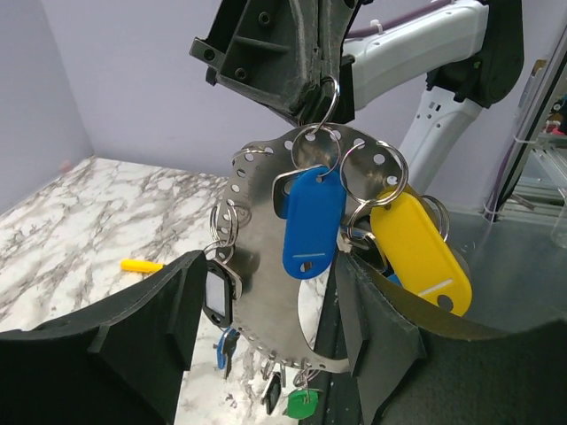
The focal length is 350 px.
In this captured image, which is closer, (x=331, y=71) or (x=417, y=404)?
(x=417, y=404)

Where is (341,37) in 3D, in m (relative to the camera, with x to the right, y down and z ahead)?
(0.025, -0.082, 0.157)

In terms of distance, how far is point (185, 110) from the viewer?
0.84 metres

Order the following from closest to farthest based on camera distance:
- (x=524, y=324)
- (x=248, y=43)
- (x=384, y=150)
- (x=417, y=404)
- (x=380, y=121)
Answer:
(x=417, y=404), (x=384, y=150), (x=248, y=43), (x=524, y=324), (x=380, y=121)

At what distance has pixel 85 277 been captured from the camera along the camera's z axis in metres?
0.60

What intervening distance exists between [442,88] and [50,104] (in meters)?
0.86

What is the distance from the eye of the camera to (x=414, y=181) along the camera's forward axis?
46.9 centimetres

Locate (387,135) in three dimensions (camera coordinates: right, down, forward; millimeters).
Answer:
(225, -182, 771)

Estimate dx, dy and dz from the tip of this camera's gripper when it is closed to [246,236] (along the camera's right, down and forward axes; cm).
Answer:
(-1.1, -1.0, 0.6)

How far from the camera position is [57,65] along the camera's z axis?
0.82 metres

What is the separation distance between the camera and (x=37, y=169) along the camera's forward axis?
0.81 meters

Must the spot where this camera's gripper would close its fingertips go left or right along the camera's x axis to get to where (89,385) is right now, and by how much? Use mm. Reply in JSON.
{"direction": "left", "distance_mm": 29}

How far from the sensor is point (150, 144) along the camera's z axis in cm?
92.0

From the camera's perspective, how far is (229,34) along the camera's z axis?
196 mm

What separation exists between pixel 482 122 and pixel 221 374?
66.8cm

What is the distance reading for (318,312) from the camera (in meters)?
0.56

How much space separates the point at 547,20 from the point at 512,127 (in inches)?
7.36

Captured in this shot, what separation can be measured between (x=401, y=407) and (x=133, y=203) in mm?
807

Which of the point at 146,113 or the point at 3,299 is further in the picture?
the point at 146,113

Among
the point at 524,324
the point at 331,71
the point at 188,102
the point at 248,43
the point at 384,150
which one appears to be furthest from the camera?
the point at 188,102

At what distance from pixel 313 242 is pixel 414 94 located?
0.68m

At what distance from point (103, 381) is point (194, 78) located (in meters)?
0.82

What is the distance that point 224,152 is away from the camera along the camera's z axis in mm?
880

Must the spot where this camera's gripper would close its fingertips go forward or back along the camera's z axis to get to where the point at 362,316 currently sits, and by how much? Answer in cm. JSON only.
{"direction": "back", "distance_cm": 4.3}

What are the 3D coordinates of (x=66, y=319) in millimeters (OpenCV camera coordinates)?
(-49, 23, 77)

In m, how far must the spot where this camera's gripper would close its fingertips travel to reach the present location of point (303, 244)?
0.02

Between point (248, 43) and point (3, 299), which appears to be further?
point (3, 299)
